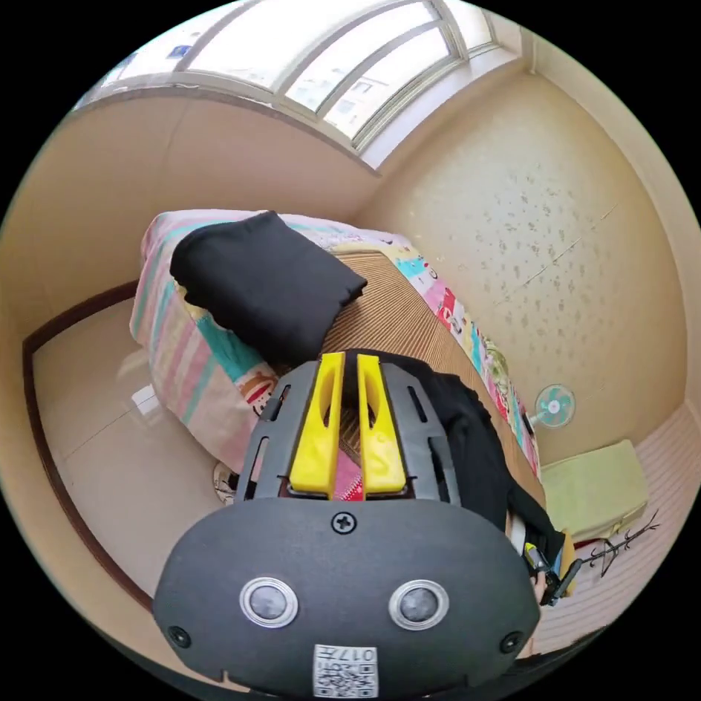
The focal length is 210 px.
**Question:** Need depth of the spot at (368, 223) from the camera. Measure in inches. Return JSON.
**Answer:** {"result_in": 63.6}

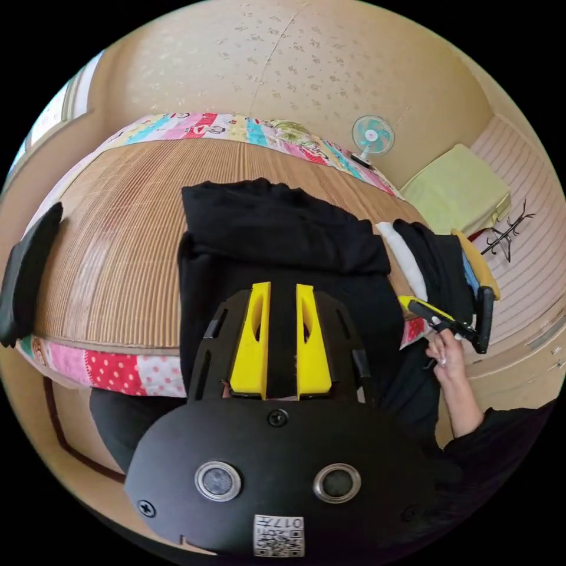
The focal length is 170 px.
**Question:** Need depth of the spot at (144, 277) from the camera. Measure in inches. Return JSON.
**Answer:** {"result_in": 8.1}

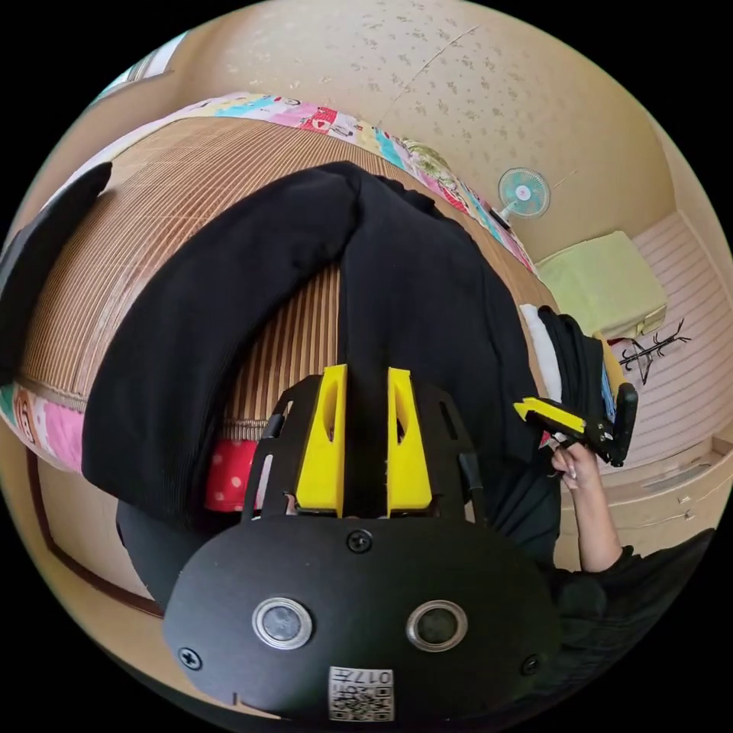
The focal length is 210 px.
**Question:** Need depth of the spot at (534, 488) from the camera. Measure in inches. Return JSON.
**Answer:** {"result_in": 14.9}

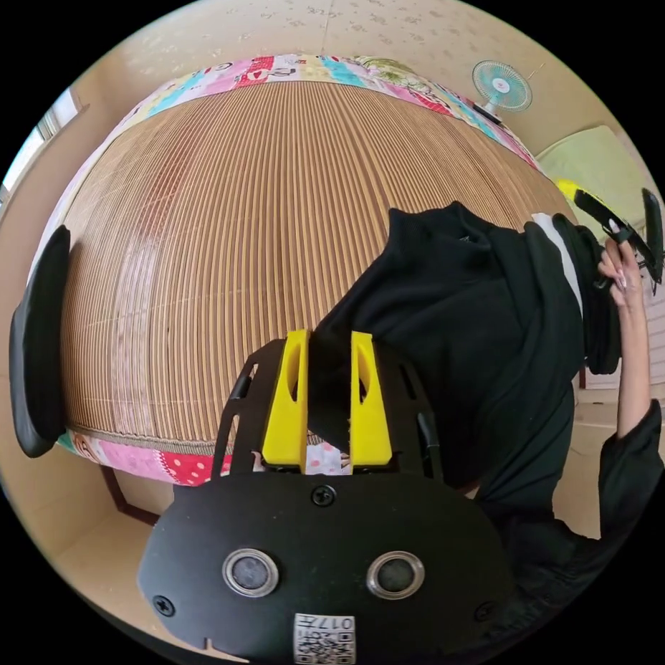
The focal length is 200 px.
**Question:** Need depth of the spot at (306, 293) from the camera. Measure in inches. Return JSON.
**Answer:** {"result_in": 7.4}

